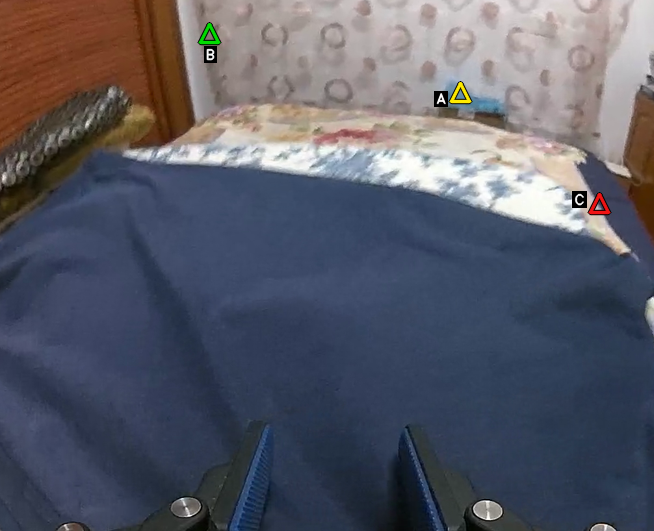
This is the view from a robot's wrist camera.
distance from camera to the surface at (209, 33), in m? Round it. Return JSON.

{"estimate_m": 2.02}

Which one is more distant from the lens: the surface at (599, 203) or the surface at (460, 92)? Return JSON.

{"estimate": "surface at (460, 92)"}

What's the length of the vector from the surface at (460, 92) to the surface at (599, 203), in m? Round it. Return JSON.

{"estimate_m": 1.19}

